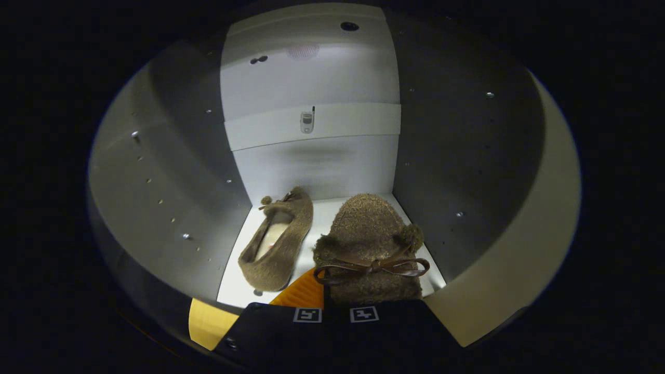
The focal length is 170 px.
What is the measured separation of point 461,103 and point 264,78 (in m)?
0.304

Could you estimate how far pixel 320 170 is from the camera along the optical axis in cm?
33.6

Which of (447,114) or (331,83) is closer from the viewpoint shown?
(447,114)

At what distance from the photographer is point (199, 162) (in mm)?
191

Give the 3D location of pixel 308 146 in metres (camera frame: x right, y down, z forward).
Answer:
(-0.052, -0.102, 0.303)

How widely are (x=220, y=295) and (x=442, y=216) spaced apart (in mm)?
354

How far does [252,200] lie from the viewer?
37.0 cm

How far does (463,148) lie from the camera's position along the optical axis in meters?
0.147

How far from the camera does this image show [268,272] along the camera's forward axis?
0.539ft

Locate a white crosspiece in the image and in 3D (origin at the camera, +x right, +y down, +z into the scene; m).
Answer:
(353, 124), at (0.030, -0.143, 0.284)

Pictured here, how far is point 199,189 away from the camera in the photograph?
190mm

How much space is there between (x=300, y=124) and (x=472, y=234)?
323 mm

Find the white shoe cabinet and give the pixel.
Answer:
(311, 171)

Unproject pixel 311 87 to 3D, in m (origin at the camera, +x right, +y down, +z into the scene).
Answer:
(-0.043, -0.211, 0.236)

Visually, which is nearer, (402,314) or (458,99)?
(402,314)

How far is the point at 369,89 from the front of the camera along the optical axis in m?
0.243

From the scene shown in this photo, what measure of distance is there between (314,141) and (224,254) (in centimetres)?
28.2

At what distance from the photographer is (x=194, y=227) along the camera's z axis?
0.169m

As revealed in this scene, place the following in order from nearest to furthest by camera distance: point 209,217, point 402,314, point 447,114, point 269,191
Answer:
point 402,314 → point 447,114 → point 209,217 → point 269,191
